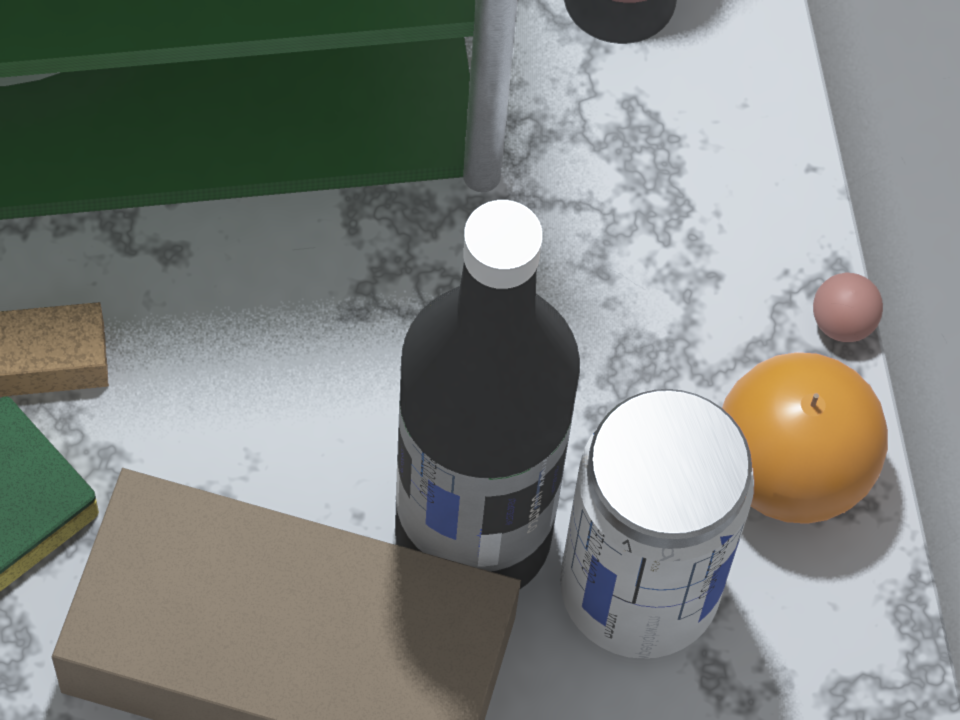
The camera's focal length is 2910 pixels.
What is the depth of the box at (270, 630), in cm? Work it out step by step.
Physical size ≈ 19.4 cm
Endpoints: (81, 577), (491, 693)
Size in the image = √((491 - 81)² + (693 - 577)²) = 426 px
Distance = focal length · physical size / size in the image = 2910 · 19.4 / 426 = 132.5 cm
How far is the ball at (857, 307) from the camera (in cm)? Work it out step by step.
Physical size ≈ 3.4 cm
Endpoints: (813, 307), (882, 307)
Size in the image = 882 - 813 = 69 px
Distance = focal length · physical size / size in the image = 2910 · 3.4 / 69 = 143.4 cm
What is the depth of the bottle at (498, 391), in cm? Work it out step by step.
Physical size ≈ 7.4 cm
Endpoints: (400, 375), (574, 404)
Size in the image = √((574 - 400)² + (404 - 375)²) = 176 px
Distance = focal length · physical size / size in the image = 2910 · 7.4 / 176 = 122.4 cm
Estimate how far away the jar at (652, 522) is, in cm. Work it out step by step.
Physical size ≈ 7.4 cm
Endpoints: (573, 501), (737, 546)
Size in the image = √((737 - 573)² + (546 - 501)²) = 170 px
Distance = focal length · physical size / size in the image = 2910 · 7.4 / 170 = 126.7 cm
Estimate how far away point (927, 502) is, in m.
2.268
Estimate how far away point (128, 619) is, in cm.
131.8
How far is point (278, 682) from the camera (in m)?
1.308
